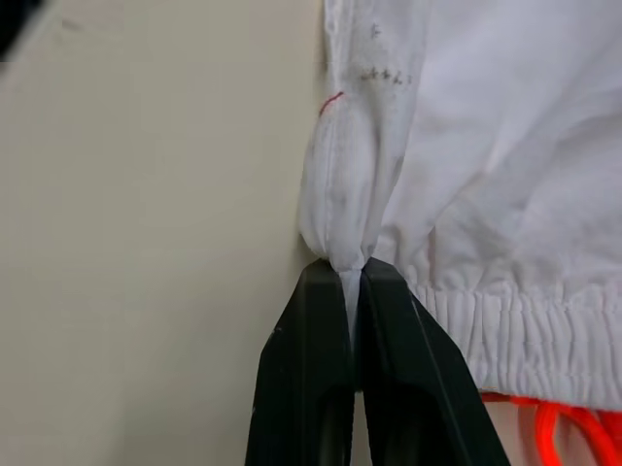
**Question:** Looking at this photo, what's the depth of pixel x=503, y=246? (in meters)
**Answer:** Somewhere near 0.096m.

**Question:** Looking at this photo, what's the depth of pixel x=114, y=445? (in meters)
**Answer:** Somewhere near 0.094m.

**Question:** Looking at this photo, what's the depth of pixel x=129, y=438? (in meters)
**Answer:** Somewhere near 0.094m.

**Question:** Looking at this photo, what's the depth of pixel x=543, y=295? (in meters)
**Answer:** Somewhere near 0.096m.

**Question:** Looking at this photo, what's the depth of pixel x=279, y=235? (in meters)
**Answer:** Somewhere near 0.099m.

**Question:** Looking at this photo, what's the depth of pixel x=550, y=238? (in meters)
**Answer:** Somewhere near 0.098m.

